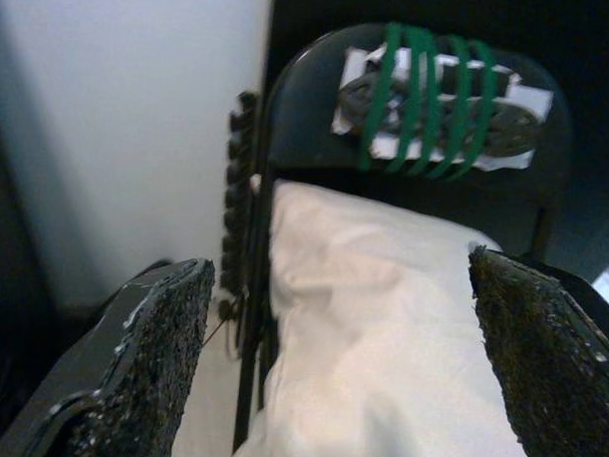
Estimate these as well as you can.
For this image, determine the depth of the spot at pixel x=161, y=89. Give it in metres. Roughly 0.667 metres from the viewpoint.
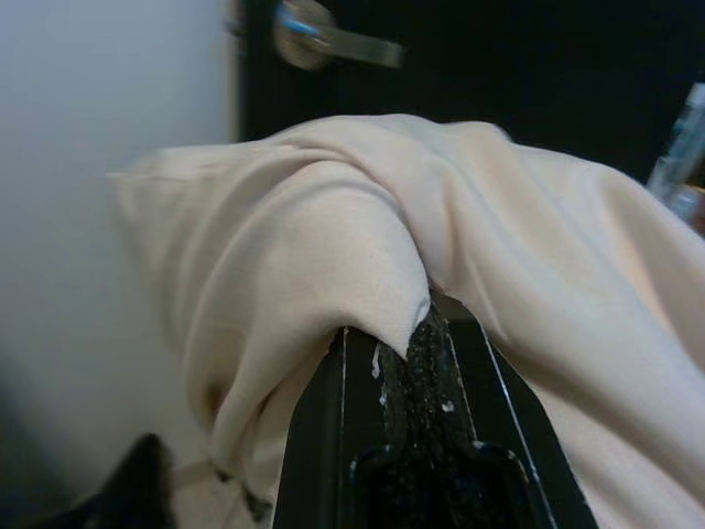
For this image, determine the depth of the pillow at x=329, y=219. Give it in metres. Roughly 0.092 metres from the viewpoint.
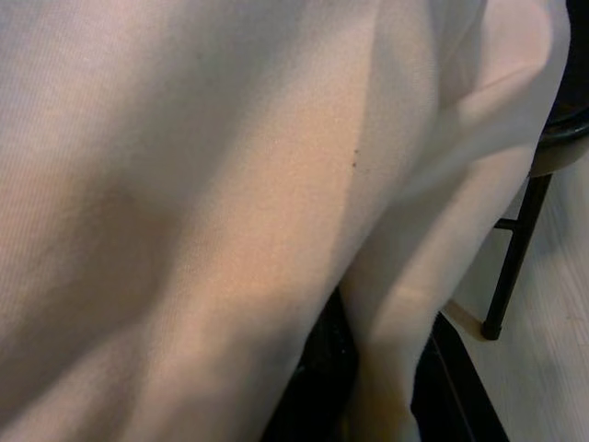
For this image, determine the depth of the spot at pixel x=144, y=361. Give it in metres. Roughly 0.070 metres from the viewpoint.
